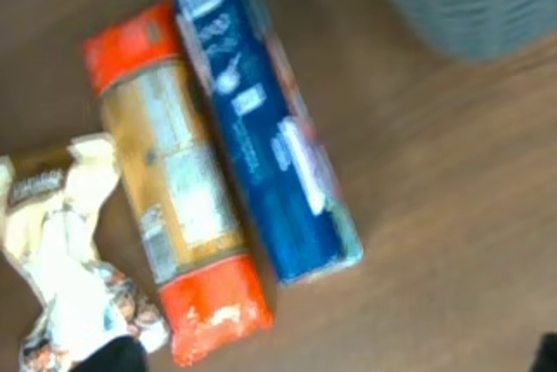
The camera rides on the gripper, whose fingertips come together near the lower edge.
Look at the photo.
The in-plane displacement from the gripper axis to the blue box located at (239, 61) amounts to 0.093 meters left and 0.043 meters down.
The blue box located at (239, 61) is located 0.363 meters from the end effector's fingertips.
